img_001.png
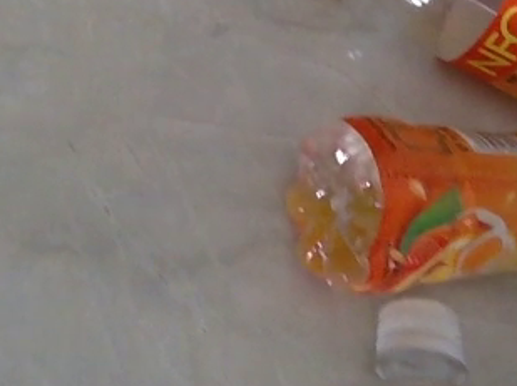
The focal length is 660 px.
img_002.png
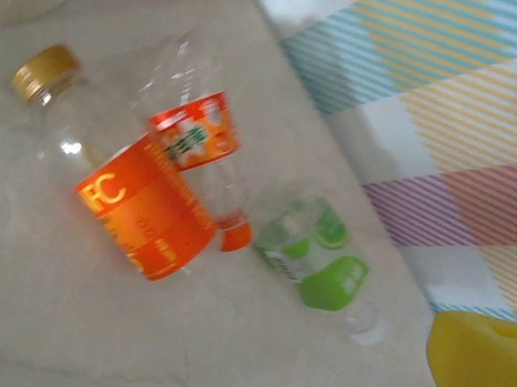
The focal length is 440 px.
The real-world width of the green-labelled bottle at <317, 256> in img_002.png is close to 5.7 centimetres.
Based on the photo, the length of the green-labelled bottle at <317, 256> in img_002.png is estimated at 15.3 centimetres.
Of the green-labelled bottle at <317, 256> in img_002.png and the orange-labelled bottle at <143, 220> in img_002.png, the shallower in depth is the orange-labelled bottle.
